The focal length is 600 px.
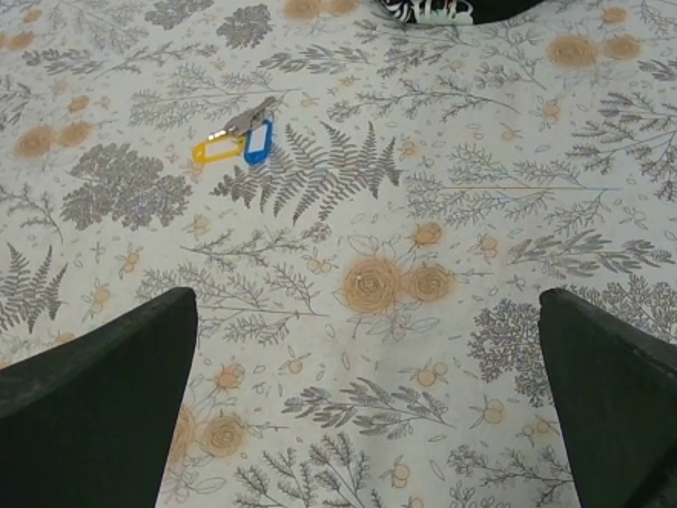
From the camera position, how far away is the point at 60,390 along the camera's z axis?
3.48 inches

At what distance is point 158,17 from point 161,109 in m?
0.132

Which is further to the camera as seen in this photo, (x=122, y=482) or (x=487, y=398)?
(x=487, y=398)

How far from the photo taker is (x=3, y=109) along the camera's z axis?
0.606 metres

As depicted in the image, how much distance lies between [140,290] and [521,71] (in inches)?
13.96

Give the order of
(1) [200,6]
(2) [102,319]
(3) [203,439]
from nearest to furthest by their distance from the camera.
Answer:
(3) [203,439], (2) [102,319], (1) [200,6]

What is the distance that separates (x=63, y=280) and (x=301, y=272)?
0.197m

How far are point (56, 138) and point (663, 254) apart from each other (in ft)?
1.728

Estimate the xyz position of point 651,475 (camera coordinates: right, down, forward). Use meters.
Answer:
(0.047, 0.033, 0.089)

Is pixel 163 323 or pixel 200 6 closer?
pixel 163 323

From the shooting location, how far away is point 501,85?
487 mm

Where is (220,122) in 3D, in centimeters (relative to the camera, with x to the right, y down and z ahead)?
(-10.5, -11.8, 53.6)

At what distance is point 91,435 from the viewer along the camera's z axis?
0.320 feet

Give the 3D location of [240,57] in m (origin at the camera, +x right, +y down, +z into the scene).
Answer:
(-0.093, -0.187, 0.569)

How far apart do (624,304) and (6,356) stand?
1.469 feet

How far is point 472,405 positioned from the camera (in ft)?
1.234

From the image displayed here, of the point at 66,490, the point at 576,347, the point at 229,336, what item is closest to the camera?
the point at 66,490

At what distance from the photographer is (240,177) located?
50.1 centimetres

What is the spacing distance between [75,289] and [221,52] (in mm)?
258

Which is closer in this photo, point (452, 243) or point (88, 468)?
point (88, 468)

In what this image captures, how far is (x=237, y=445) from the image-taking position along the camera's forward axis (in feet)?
1.307

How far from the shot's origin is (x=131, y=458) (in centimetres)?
11.3

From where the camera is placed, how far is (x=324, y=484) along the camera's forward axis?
37.5cm
